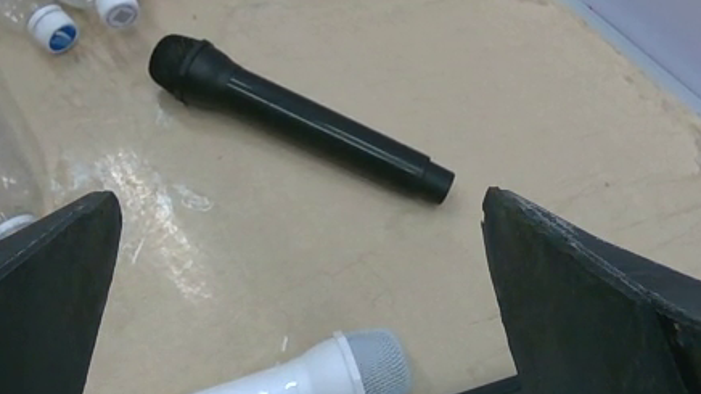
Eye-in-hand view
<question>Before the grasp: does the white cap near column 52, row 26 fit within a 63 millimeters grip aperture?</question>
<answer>Yes.</answer>
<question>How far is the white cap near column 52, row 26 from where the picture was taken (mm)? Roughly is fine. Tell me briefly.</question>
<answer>Maybe 476 millimeters.</answer>
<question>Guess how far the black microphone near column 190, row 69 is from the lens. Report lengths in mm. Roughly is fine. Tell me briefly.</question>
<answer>About 448 millimeters.</answer>
